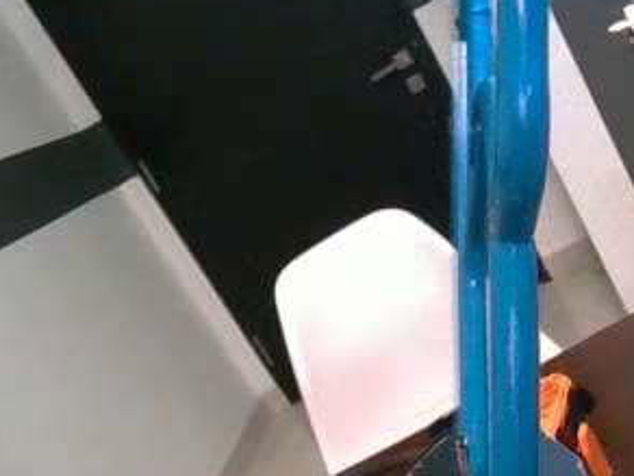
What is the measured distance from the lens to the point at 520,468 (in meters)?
0.07

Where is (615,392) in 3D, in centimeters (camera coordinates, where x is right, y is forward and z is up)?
(20.5, 58.2, -10.6)

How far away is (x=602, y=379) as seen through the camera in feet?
2.01

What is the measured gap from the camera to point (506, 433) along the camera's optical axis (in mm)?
74

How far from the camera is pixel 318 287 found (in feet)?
4.10

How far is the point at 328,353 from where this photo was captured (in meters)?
1.23

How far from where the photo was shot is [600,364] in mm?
638

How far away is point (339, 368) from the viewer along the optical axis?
1.23 metres

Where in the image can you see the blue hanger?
[500,257]

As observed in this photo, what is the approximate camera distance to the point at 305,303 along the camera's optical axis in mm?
1251

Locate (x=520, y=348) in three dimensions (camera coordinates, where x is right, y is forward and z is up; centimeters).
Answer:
(1.8, 7.5, -1.0)
